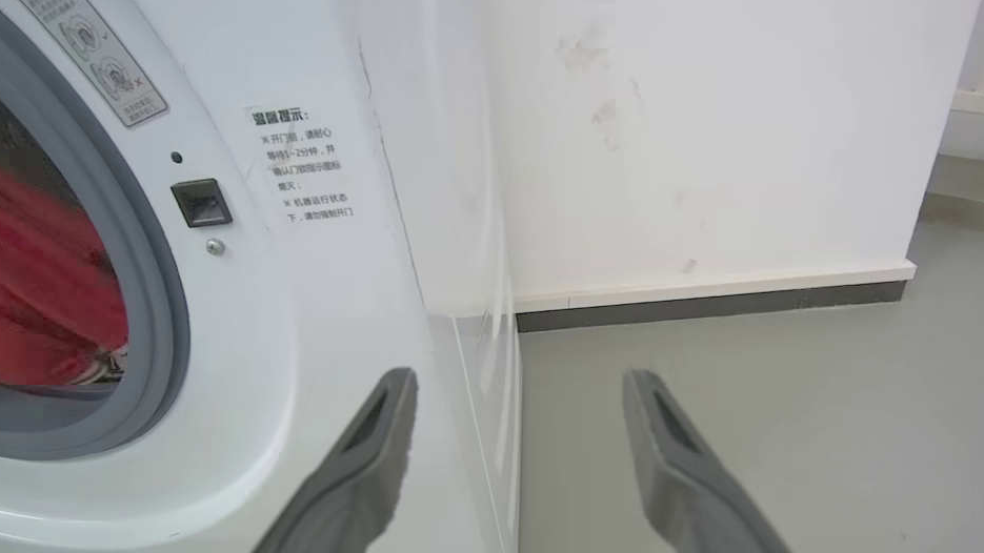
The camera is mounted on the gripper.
The estimated width of the printed notice located at (297, 140) is 3.6 centimeters.
